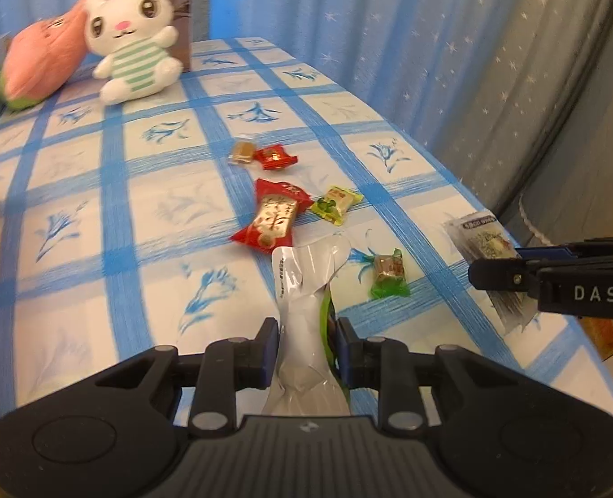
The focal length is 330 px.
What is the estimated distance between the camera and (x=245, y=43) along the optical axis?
58.5 centimetres

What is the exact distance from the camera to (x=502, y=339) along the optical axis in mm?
231

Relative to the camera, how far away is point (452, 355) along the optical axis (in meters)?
0.088

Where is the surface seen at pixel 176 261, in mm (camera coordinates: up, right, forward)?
(-10, -97, 239)

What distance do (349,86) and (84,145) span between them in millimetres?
635

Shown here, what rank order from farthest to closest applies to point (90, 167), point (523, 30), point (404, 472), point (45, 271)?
point (523, 30) → point (90, 167) → point (45, 271) → point (404, 472)

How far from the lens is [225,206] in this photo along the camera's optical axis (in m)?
0.282

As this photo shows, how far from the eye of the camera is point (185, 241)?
253 mm

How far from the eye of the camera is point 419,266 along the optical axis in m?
0.270

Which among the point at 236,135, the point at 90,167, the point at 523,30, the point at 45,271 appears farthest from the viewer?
the point at 523,30

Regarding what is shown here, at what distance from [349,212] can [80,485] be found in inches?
11.16

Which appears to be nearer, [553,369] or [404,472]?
[404,472]

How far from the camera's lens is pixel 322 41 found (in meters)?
0.666

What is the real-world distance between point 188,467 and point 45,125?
488 mm

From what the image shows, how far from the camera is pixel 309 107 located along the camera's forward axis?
41.1cm

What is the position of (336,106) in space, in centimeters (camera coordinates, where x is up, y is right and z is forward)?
(19.4, 4.0, 42.5)

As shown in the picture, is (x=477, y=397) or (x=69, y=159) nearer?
(x=477, y=397)

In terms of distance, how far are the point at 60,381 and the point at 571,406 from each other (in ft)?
0.834

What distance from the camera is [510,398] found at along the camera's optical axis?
0.060m

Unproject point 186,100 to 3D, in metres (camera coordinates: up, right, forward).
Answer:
(0.195, -0.158, 0.390)

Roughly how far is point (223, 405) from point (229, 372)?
0.051 ft

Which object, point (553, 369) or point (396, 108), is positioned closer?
point (553, 369)

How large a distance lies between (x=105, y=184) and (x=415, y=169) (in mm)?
329
